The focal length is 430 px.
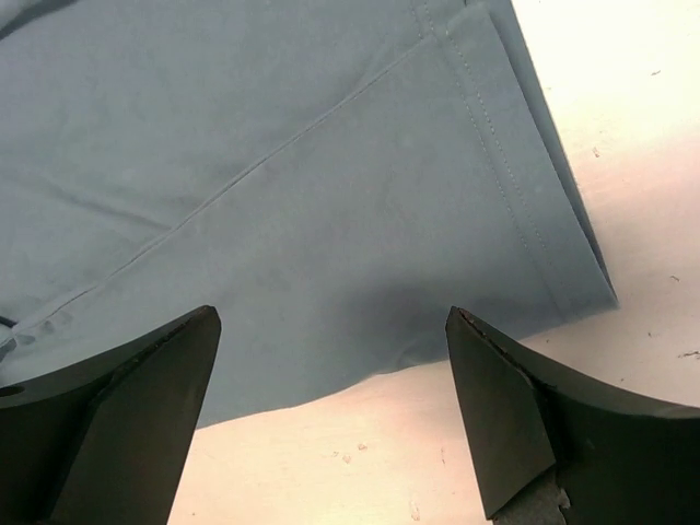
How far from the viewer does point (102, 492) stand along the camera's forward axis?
3.17 inches

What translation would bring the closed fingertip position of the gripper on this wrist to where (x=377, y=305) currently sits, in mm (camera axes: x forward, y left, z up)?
(90, -22, -4)

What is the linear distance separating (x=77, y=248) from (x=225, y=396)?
0.152 metres

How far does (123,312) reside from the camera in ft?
1.003

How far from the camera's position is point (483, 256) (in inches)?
8.43

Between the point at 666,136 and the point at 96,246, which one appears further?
the point at 96,246

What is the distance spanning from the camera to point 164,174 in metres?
0.266

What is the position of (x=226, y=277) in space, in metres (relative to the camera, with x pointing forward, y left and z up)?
(0.269, 0.078, -0.005)

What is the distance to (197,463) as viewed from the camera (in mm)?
323

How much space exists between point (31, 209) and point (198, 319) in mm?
271

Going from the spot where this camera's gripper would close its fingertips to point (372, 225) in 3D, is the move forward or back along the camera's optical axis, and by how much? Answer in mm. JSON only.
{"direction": "forward", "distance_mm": 80}

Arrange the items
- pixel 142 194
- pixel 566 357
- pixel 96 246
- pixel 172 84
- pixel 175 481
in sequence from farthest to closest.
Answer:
pixel 96 246 → pixel 142 194 → pixel 172 84 → pixel 566 357 → pixel 175 481

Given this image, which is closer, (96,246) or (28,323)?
(96,246)

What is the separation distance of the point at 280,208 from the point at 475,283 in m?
0.115

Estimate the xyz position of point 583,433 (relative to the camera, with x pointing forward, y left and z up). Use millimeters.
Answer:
(64, -35, -25)

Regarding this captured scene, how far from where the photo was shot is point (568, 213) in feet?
0.644

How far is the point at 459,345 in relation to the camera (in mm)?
135

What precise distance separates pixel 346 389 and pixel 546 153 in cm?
17.1

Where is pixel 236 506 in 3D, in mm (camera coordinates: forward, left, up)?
(320, 86, -180)

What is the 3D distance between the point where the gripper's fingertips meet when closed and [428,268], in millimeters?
91

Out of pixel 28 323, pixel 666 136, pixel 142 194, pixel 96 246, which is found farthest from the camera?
pixel 28 323

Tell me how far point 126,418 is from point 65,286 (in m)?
0.288

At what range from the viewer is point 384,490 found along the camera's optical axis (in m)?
0.271

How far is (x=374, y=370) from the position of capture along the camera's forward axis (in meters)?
0.251

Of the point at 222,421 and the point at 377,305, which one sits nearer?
the point at 377,305

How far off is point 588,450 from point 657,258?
0.543 feet

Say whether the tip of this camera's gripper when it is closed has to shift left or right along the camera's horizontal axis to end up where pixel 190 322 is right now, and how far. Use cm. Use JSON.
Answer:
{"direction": "left", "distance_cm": 4.0}
